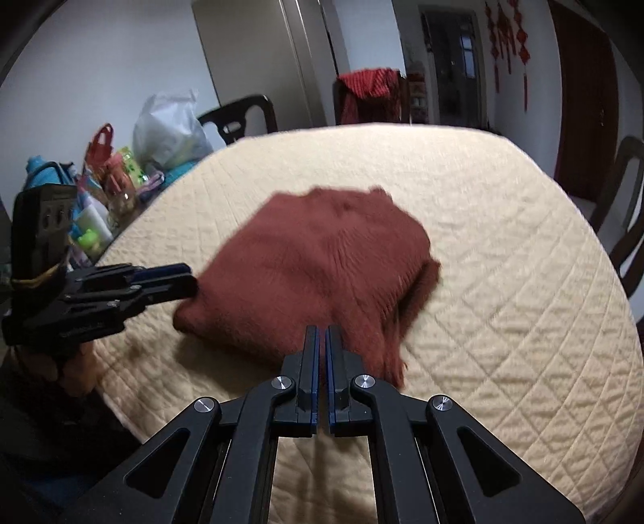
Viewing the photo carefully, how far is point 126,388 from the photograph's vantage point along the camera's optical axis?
156 millimetres

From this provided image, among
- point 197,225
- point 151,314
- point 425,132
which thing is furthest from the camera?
point 425,132

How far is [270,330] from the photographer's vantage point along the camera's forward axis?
0.449ft

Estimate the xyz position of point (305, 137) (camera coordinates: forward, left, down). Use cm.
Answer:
(60.1, 3.7, -36.0)

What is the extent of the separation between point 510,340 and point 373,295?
0.11 metres

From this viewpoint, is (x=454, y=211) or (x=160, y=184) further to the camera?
(x=160, y=184)

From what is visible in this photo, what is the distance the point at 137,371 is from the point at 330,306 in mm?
191

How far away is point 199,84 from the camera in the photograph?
932mm

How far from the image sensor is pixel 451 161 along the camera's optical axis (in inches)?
13.38

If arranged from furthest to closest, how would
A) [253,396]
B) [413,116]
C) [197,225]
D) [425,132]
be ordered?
[413,116]
[425,132]
[197,225]
[253,396]

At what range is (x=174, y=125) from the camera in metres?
0.71

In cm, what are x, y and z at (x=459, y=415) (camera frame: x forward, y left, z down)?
(5.9, -4.4, 4.5)

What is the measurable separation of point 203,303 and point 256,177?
34.3 cm

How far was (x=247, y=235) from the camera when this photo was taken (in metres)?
0.21

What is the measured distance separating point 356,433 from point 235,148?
834mm

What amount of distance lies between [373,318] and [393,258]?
0.05 metres

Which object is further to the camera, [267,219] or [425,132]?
[425,132]

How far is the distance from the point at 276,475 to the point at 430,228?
243 mm

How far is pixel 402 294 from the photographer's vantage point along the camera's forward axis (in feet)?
0.49

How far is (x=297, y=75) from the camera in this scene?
0.92m

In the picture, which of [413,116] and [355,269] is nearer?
[355,269]

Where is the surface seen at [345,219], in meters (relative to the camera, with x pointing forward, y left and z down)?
(0.207, -0.022, -0.044)

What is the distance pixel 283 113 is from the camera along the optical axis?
1.08 meters
